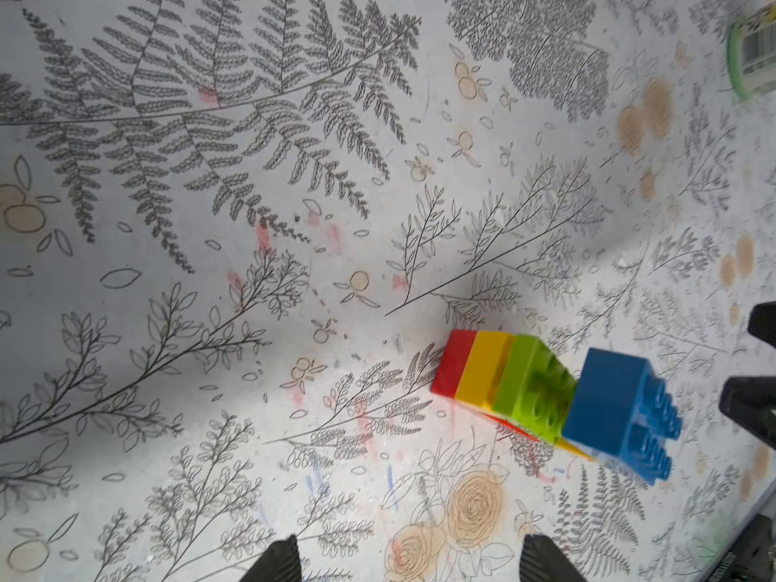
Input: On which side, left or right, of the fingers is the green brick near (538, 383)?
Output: Pretty sure it's right.
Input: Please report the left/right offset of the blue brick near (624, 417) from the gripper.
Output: Something like 6.9cm right.
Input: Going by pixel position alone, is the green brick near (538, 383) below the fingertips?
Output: No.
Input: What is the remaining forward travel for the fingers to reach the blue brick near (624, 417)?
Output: Roughly 3.7cm.
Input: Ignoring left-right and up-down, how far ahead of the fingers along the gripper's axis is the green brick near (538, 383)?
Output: 6.5cm in the pointing direction.
